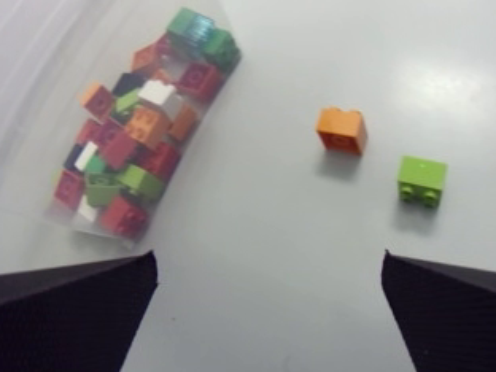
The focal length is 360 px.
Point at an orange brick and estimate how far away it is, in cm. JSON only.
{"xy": [341, 131], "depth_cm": 25.2}
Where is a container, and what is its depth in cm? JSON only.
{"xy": [118, 11], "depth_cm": 21.1}
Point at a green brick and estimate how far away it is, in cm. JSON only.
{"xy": [422, 172], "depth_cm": 21.9}
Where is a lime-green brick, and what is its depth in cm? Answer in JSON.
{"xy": [100, 182], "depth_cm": 25.9}
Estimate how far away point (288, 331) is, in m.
0.241
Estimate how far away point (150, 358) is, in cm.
27.0
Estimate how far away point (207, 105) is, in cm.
34.5
